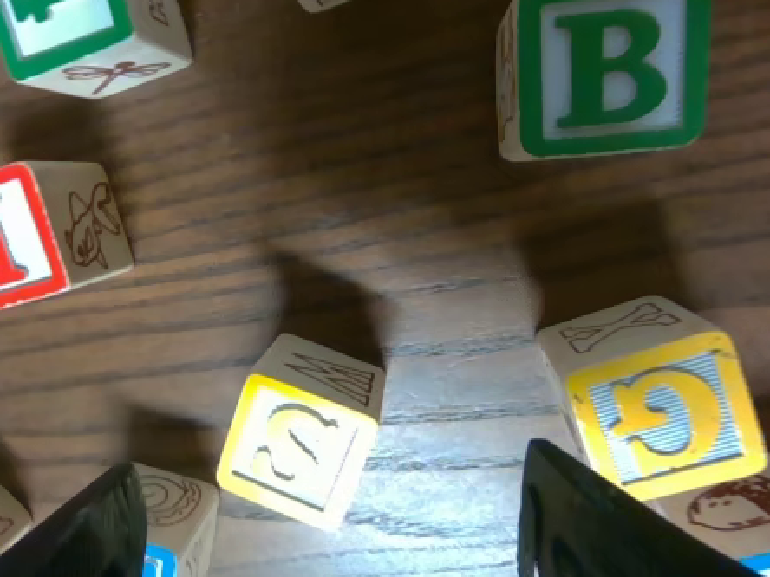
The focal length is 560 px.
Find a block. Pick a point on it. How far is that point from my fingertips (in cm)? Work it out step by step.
Where the fingertips would meet: pixel (315, 503), depth ≈ 9.5 cm
Block: pixel (28, 227), depth ≈ 12.3 cm
Ahead = object depth − fingertip depth = 12.3 − 9.5 = 2.8 cm
Right of the fingertips ≈ -6.3 cm
Down from the fingertips ≈ -5.0 cm
Straight-line distance = √(ahead² + right² + down²) = √(2.8² + (-6.3)² + (-5.0)²) = 8.5 cm
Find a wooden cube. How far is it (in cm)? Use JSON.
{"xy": [640, 359], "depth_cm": 10.5}
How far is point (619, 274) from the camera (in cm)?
13.1
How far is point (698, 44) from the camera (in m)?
0.093
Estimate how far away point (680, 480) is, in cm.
10.8
